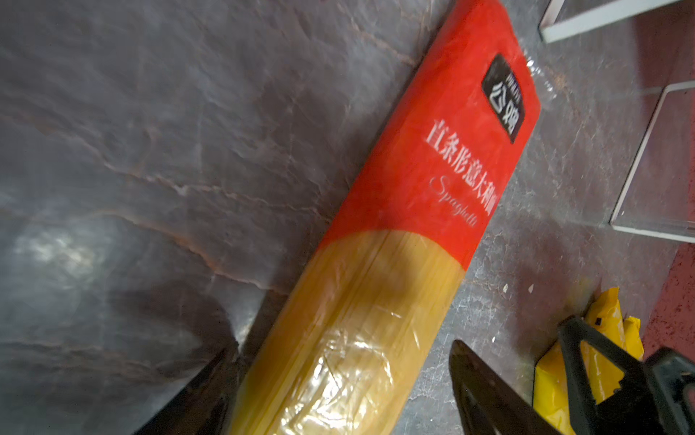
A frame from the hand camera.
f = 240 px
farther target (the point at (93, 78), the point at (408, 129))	The point at (408, 129)
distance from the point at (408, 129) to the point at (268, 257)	8 cm
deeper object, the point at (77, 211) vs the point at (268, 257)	The point at (268, 257)
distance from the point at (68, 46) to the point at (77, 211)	4 cm
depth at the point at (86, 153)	7 cm
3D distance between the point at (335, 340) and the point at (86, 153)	10 cm
